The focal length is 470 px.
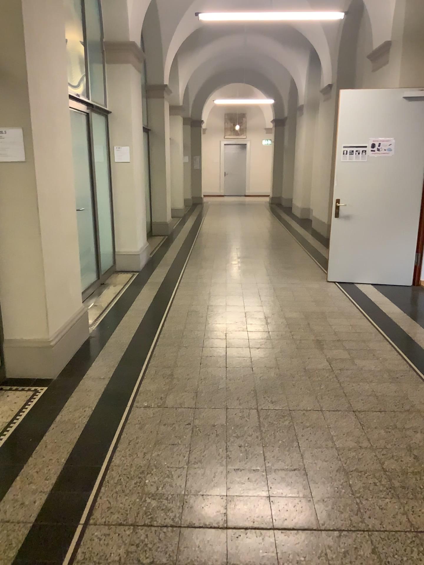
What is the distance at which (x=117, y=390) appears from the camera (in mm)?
3221

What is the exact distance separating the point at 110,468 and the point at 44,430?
576 millimetres

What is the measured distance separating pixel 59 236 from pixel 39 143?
2.20ft

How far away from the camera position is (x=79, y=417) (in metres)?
2.88

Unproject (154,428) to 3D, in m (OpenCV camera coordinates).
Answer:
(-0.33, 0.89, 2.76)

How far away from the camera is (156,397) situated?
10.3ft

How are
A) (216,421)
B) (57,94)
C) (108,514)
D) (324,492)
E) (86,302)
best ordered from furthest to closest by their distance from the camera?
(86,302)
(57,94)
(216,421)
(324,492)
(108,514)

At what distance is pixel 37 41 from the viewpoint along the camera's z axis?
3.07 m

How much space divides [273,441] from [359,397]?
0.81 meters

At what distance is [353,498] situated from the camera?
218cm

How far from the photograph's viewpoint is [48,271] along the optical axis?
11.0 feet

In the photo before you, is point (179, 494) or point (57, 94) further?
point (57, 94)

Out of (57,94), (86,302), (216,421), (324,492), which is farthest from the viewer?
(86,302)

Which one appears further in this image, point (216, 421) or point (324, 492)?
point (216, 421)

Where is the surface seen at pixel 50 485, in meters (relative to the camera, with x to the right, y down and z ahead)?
(-0.77, 1.01, 2.26)

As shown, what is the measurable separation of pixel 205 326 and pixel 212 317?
0.85 feet

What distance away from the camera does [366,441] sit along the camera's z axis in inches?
103

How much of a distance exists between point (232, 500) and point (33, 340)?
1919 millimetres

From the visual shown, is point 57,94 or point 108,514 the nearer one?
point 108,514

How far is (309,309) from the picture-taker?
497cm

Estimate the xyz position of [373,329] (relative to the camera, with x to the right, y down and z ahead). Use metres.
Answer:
(1.51, 0.49, 4.38)

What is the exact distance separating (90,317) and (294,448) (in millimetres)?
2398

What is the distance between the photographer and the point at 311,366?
11.8ft
